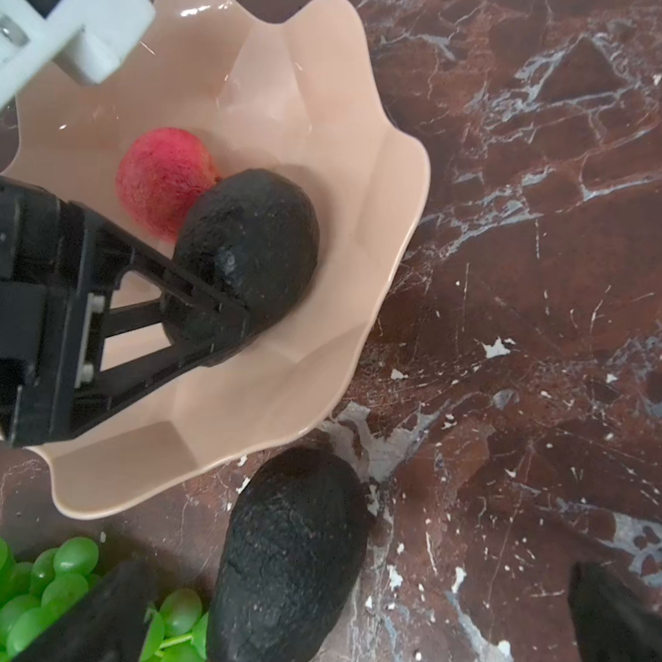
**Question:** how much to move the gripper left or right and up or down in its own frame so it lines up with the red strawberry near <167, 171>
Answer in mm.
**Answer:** Move the gripper 90 mm left and 54 mm up.

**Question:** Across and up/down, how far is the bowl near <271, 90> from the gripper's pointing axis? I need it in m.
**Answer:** The alignment correction needed for the bowl near <271, 90> in the gripper's frame is 0.043 m left and 0.089 m up.

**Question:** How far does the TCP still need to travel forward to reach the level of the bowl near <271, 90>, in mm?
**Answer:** About 215 mm, forward only.

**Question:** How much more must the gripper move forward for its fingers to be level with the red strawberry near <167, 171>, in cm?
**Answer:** 16.8 cm or so.

